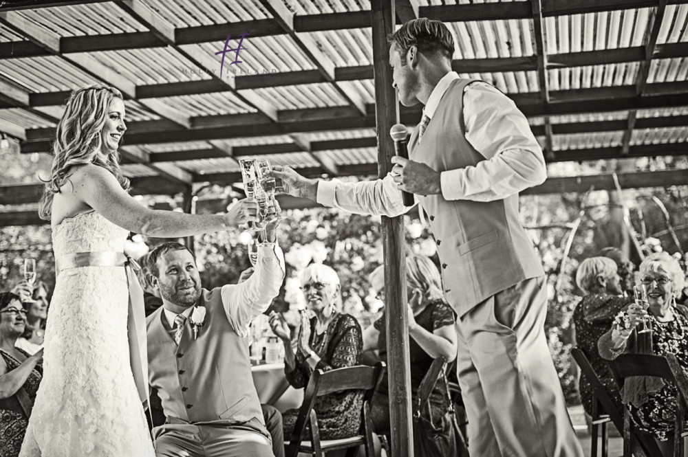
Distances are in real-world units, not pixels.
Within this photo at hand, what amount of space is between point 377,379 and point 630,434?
5.27 feet

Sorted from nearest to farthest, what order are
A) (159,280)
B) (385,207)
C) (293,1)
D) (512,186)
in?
(512,186) < (385,207) < (159,280) < (293,1)

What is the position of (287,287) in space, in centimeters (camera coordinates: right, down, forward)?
(-54, 57, 771)

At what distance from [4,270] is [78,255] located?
12653 mm

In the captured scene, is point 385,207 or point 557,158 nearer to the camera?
point 385,207

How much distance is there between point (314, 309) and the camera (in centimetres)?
579

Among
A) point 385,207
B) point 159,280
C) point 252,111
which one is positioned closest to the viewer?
point 385,207

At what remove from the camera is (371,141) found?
33.9ft

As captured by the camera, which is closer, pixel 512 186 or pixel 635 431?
pixel 512 186

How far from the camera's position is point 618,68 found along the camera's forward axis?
8148mm

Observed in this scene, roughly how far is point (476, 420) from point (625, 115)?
792cm

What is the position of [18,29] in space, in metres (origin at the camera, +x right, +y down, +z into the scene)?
(-2.55, -1.56, 6.31)

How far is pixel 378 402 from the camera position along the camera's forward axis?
17.9 feet

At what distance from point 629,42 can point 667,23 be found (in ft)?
1.55

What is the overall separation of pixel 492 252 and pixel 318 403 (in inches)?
99.2

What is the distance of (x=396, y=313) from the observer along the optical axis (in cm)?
484

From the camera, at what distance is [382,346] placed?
5945mm

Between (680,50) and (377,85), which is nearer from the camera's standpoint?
(377,85)

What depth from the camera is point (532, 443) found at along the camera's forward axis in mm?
2523

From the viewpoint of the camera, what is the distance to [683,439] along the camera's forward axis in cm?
445

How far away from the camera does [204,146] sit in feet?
35.7

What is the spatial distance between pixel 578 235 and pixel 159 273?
11.3 metres

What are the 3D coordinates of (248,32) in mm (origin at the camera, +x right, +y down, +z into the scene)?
(-781, -1608, 6613)
